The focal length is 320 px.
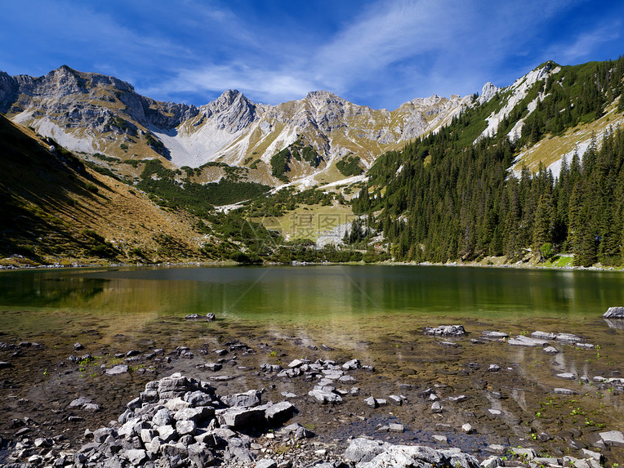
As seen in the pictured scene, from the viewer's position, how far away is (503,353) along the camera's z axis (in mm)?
17349

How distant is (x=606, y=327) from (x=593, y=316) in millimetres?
5155

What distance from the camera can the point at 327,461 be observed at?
7781mm

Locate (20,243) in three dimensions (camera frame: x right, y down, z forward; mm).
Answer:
(-62005, 2231, 67648)

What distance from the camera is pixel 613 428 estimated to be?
9487 millimetres

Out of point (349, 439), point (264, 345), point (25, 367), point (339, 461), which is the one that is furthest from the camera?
point (264, 345)

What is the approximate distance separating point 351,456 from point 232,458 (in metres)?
2.88

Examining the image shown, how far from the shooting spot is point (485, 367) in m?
15.1

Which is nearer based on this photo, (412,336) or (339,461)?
(339,461)

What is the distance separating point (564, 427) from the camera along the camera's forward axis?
31.1 feet

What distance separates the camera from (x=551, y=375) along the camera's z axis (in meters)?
13.9

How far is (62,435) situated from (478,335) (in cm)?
2190

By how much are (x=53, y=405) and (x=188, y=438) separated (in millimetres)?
5760

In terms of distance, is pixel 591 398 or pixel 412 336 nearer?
pixel 591 398

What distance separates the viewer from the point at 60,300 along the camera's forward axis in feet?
108

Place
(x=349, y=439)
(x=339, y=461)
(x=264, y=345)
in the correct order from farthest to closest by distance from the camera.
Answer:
(x=264, y=345) → (x=349, y=439) → (x=339, y=461)

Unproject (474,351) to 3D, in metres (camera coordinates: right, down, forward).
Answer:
(8.80, 6.39, 17.73)

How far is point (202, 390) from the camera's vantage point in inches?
453

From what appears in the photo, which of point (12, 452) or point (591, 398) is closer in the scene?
point (12, 452)

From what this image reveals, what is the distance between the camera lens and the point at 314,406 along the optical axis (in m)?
11.0

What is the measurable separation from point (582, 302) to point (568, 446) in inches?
1358

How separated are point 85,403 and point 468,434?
11940 millimetres

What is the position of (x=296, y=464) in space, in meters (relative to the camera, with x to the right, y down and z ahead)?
(-0.38, 5.44, 7.62)
